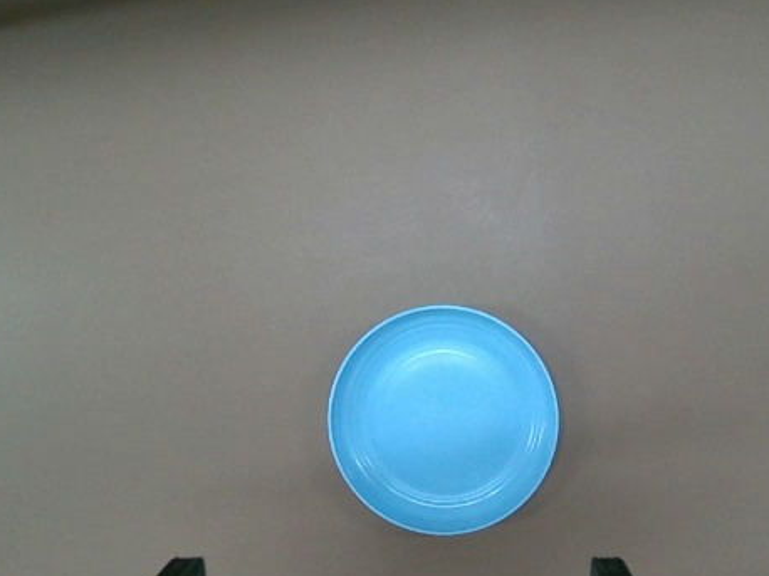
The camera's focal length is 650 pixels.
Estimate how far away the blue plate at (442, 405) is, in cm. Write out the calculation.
Real size ≈ 19.7 cm
Opposite edges: (362, 339), (525, 501)
Apparent size = √((525 − 362)² + (501 − 339)²) = 230 px
Distance = focal length × real size ÷ apparent size = 650 × 19.7 ÷ 230 = 55.7 cm
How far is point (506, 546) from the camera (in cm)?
57.8
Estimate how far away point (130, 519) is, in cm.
59.4
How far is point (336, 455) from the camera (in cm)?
55.9
